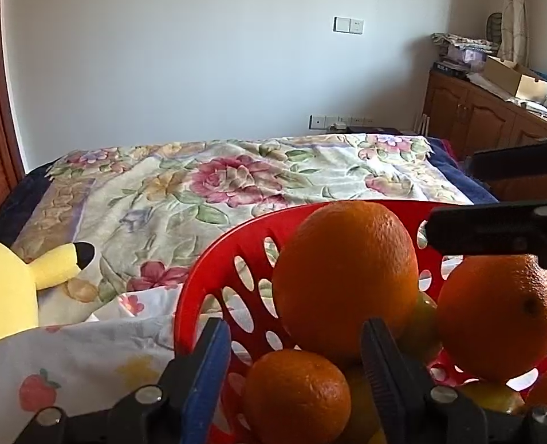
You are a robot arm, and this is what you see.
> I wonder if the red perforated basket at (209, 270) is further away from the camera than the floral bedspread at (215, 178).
No
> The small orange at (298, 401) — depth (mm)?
117 mm from the camera.
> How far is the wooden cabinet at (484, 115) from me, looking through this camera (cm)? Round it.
I'd say 153 cm.
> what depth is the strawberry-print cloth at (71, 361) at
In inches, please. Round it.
Looks like 8 in.
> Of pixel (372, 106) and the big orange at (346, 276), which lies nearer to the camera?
The big orange at (346, 276) is closer.
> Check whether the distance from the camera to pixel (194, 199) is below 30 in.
No
